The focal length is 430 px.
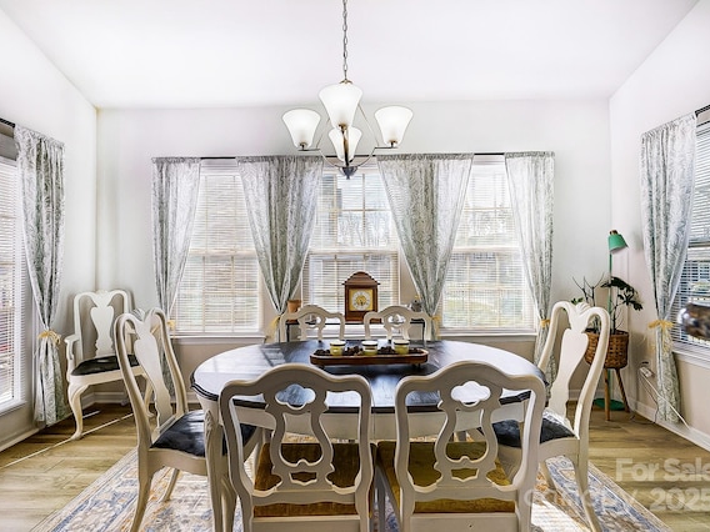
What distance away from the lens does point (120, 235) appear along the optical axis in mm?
4216

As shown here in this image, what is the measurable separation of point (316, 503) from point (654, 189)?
3.45m

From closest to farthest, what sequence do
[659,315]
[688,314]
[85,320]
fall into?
[688,314]
[659,315]
[85,320]

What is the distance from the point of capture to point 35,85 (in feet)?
11.3

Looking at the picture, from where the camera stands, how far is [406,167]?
13.5ft

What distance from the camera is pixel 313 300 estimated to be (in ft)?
14.0

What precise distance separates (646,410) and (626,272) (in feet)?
3.91

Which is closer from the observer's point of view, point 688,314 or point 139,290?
point 688,314

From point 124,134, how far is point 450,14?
10.5ft

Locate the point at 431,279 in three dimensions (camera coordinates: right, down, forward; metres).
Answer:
(0.71, 0.12, 4.08)

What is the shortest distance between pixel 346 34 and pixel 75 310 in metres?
3.25

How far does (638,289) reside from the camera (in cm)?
387

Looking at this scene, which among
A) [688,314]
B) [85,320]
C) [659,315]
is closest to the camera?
[688,314]

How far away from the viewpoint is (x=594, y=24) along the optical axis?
3299mm

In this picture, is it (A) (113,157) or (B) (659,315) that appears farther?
(A) (113,157)

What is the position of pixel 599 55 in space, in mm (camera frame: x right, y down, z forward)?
(2016, -1741, 3643)

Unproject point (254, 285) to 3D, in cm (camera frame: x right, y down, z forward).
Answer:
(-100, 19, 427)

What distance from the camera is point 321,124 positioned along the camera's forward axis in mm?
4212

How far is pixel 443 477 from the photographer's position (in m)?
1.52

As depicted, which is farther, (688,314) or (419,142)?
(419,142)

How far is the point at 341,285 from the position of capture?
4260 mm

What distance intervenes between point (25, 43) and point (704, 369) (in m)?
5.63

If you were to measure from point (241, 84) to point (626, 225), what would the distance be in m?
3.70
